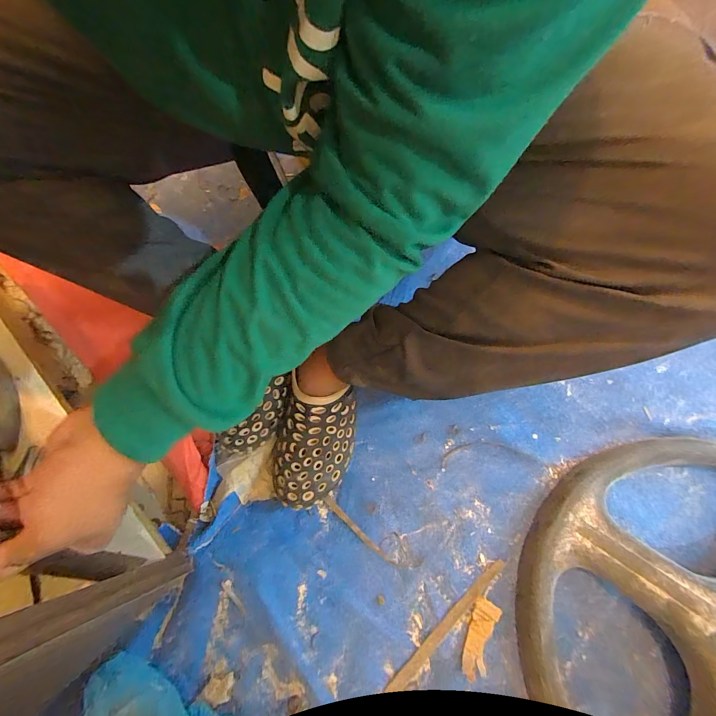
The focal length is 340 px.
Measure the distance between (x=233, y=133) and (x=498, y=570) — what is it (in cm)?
55.9

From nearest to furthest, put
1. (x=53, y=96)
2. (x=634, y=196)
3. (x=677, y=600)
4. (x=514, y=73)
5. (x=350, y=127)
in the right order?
(x=514, y=73), (x=350, y=127), (x=634, y=196), (x=53, y=96), (x=677, y=600)

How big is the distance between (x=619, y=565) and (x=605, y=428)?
7.01 inches

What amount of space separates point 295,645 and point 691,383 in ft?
2.179

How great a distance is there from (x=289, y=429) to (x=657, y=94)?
45.0cm

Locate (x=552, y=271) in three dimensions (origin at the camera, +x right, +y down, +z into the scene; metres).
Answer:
(0.136, -0.061, 0.240)

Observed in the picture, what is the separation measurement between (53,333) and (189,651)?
533 millimetres

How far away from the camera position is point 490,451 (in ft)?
1.631

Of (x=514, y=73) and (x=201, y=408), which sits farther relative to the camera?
(x=201, y=408)

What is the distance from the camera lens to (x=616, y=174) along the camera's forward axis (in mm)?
204

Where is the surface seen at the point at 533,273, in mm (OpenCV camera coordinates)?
(129, -62, 251)

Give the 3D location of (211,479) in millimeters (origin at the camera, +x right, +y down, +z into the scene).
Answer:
(-196, 161, 456)

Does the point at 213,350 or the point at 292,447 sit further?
the point at 292,447

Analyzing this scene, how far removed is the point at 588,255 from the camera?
0.724 feet

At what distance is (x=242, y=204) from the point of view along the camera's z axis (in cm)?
68.4

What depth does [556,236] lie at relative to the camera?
232 millimetres

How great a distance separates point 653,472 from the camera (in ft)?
1.576

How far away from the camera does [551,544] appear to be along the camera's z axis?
42.4cm

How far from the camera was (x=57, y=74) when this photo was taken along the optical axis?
0.304 metres

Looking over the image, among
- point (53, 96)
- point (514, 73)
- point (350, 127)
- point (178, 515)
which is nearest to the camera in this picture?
point (514, 73)

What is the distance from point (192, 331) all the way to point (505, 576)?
47.6 cm

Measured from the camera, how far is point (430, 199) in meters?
0.192

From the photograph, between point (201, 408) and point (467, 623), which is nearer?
point (201, 408)
